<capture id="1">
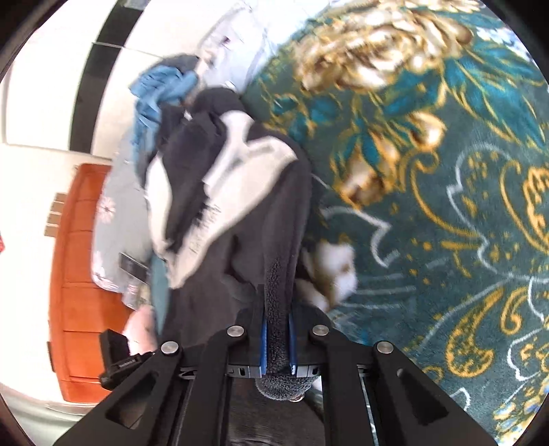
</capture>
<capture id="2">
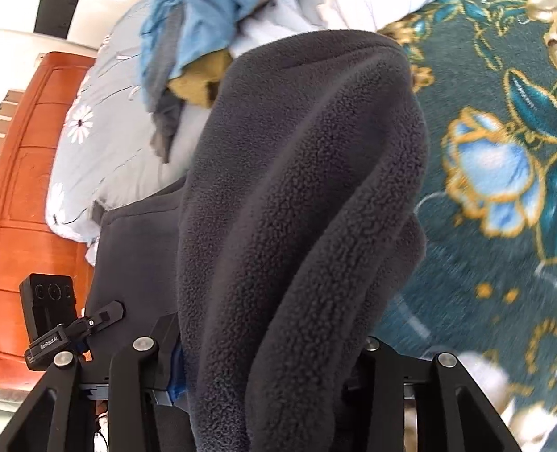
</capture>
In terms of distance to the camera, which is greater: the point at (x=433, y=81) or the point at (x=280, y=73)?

point at (x=433, y=81)

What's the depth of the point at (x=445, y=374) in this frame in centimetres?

6.2

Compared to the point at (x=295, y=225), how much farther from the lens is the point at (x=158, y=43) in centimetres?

26.4

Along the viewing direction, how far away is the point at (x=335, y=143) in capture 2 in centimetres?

6.5

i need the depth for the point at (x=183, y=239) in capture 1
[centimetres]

37.4

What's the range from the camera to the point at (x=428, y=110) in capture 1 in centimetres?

10.5

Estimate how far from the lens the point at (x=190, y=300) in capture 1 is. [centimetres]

32.8

